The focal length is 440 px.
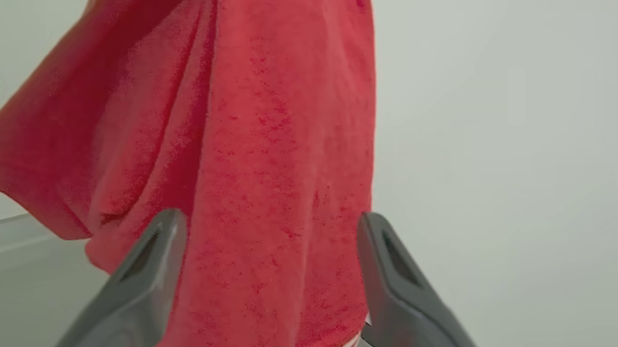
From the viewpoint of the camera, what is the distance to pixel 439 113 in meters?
0.700

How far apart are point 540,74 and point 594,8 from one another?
95 mm

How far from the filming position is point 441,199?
0.723m

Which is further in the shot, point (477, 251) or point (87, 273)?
point (87, 273)

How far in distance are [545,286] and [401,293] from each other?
0.671 meters

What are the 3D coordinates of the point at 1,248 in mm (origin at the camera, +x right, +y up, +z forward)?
(-577, -141, 771)

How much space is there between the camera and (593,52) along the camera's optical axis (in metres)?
0.572

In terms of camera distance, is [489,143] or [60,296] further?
[60,296]

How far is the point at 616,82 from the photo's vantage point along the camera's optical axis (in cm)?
56.3

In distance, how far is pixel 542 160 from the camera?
2.059 ft

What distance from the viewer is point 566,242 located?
62.8cm

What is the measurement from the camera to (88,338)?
0.069 meters

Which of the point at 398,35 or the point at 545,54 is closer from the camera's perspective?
the point at 545,54

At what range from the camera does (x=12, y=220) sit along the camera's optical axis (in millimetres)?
751

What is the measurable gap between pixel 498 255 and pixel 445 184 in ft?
0.438

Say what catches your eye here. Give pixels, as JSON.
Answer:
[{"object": "garment", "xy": [260, 108]}]

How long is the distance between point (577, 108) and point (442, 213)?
241 mm

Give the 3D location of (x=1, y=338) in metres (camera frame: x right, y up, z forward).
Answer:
(-0.485, -0.260, 0.639)
